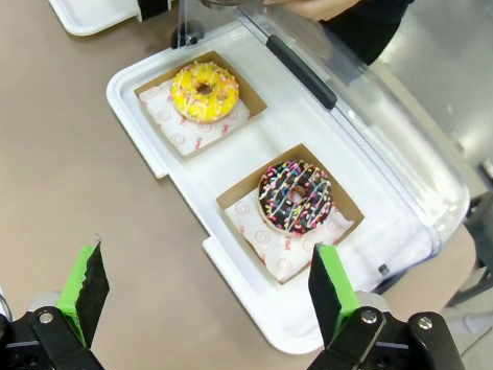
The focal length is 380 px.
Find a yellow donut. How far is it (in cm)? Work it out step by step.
Position in the image: (205, 91)
Edge pixels: (171, 93), (238, 93)
Apparent span = 238 - 171 = 67 px
True span ≈ 9.4 cm
Depth = focal length · true span / apparent span = 380 · 9.4 / 67 = 53.3 cm
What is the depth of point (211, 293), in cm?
42.9
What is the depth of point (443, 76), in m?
1.81
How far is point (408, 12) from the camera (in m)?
2.04
